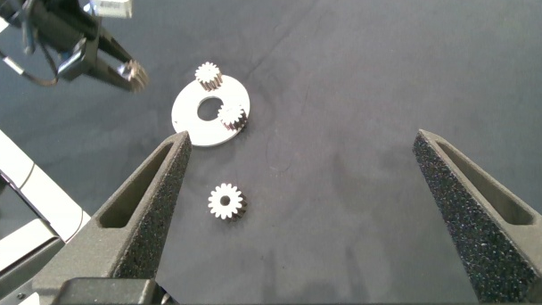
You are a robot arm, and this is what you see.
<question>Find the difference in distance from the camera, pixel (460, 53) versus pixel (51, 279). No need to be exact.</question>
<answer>408 mm.</answer>
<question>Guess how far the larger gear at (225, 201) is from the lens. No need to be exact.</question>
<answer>It's 424 mm away.</answer>
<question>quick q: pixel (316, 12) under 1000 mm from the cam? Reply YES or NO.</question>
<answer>YES.</answer>
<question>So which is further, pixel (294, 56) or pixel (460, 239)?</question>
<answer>Pixel (294, 56), by depth.</answer>
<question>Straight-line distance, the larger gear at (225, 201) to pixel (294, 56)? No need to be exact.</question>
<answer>The distance is about 286 mm.</answer>
